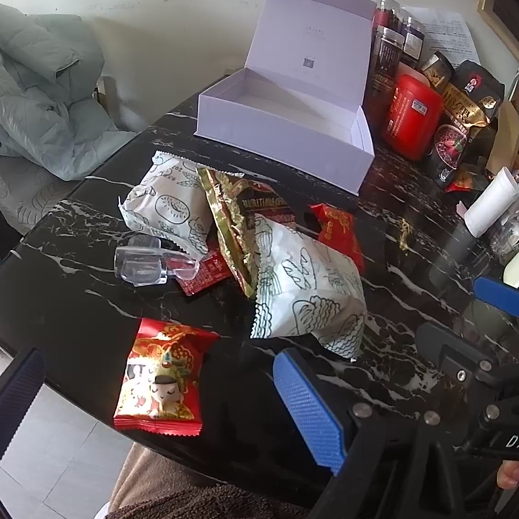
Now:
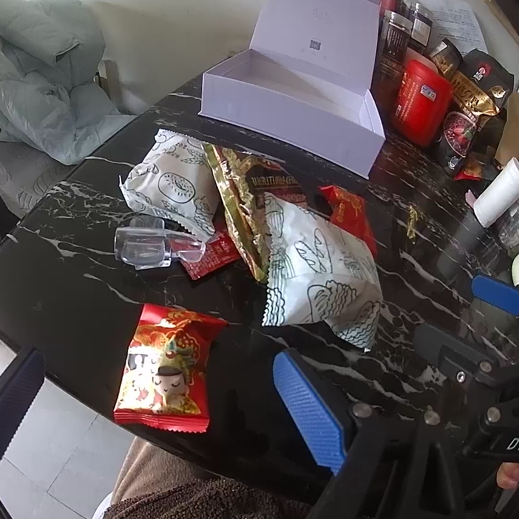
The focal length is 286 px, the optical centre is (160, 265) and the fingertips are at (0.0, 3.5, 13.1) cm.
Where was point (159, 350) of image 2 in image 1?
[156, 361]
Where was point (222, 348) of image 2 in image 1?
[214, 359]
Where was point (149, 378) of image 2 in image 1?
[146, 386]
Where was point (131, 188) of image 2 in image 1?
[129, 209]
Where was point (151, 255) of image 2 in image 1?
[149, 273]
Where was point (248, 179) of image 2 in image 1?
[239, 202]
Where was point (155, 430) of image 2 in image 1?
[152, 434]
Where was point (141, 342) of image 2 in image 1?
[139, 353]
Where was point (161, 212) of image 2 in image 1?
[157, 232]
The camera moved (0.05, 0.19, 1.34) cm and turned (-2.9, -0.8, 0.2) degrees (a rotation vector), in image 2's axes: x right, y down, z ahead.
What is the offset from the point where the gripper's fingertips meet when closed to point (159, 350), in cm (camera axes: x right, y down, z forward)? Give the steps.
Same point in image 1: (156, 361)
Lens distortion: small
Corrected for the turn = (156, 361) rotated by (2.9, 0.8, -0.2) degrees = (160, 345)
Disparity in y = 345 - 350 = -5 px, too small to triangulate
Depth by eye ≈ 14.1 cm
Right of the camera ≈ 0.0 cm
Down from the camera ≈ 4.4 cm
From the fingertips = (right, down, depth) - fingertips = (0.0, 4.4, 14.1) - (0.0, 3.5, 13.1) = (0.0, 0.9, 1.0) cm
Between the fingers? maybe
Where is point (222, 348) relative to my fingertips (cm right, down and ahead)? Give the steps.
Same point in image 1: (214, 359)
Lens distortion: small
Corrected for the turn = (214, 359) rotated by (2.9, 0.8, -0.2) degrees = (218, 343)
Disparity in y = 343 - 348 = -5 px, too small to triangulate
Depth by eye ≈ 16.7 cm
Right of the camera ≈ 3.8 cm
Down from the camera ≈ 5.1 cm
From the fingertips = (right, down, depth) - fingertips = (3.8, 5.1, 16.7) - (0.0, 3.5, 13.1) = (3.8, 1.6, 3.6) cm
Between the fingers? no
